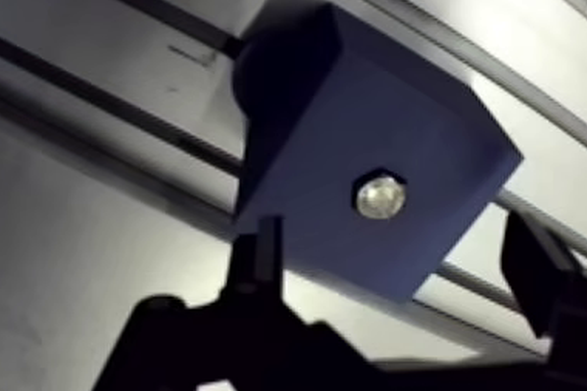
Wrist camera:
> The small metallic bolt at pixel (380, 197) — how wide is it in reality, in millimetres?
approximately 17 mm
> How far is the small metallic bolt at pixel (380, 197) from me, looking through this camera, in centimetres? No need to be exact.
approximately 20 cm
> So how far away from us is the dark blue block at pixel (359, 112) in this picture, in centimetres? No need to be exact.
approximately 19 cm
